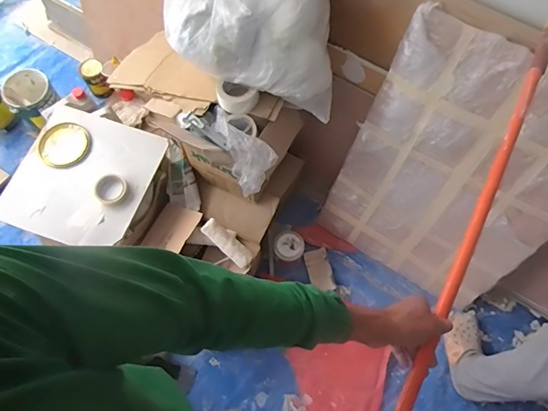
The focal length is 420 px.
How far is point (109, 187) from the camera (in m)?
1.248
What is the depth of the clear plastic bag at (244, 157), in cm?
115.4
